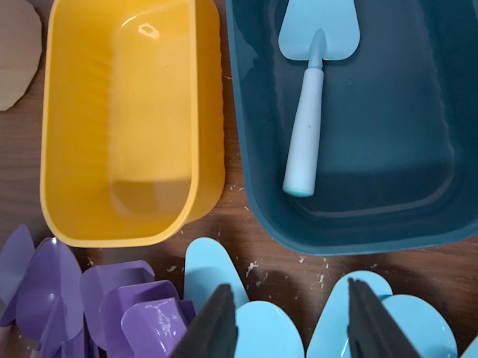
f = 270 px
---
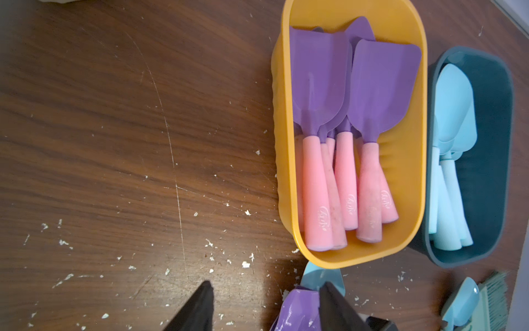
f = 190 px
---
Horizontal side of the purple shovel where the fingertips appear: left
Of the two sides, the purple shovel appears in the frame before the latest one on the left.
